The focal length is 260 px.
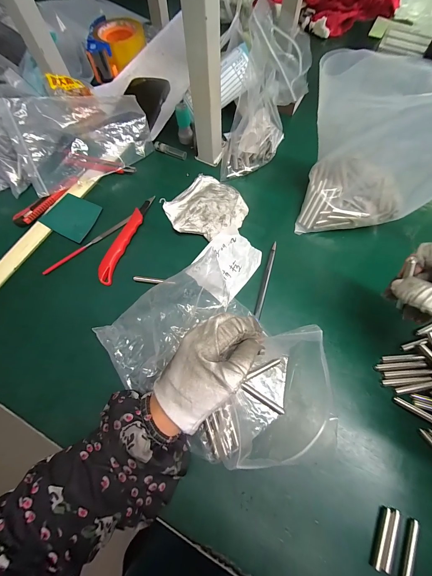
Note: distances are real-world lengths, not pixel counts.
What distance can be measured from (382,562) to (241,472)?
0.463 feet

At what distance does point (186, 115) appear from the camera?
0.417m

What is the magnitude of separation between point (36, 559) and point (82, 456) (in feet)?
0.232

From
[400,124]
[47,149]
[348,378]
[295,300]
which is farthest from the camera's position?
[47,149]

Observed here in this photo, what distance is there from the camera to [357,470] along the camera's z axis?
0.274m

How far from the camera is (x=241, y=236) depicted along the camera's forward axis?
36.6 cm

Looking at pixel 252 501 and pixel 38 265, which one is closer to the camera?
pixel 252 501

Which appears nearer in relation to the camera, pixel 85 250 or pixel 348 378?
pixel 348 378

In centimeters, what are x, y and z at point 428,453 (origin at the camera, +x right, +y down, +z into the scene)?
(22.6, 17.5, 27.9)

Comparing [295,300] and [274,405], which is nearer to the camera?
[274,405]

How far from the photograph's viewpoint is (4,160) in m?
0.401

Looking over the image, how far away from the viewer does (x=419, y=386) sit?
29.1cm

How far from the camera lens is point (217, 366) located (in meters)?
0.228

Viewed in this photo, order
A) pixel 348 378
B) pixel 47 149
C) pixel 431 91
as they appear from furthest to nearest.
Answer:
pixel 47 149 > pixel 348 378 > pixel 431 91

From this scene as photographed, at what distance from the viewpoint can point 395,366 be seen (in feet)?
0.992

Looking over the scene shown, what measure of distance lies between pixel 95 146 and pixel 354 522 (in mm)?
625

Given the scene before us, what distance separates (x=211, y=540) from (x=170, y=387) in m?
0.156

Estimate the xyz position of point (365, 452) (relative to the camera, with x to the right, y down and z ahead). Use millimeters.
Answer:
(158, 173, 278)

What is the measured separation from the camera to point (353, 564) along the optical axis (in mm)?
246

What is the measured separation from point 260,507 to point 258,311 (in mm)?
200

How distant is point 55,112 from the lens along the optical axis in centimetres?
42.0

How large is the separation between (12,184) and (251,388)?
46.8cm

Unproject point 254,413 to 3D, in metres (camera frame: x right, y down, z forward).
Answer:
(0.044, 0.139, 0.295)
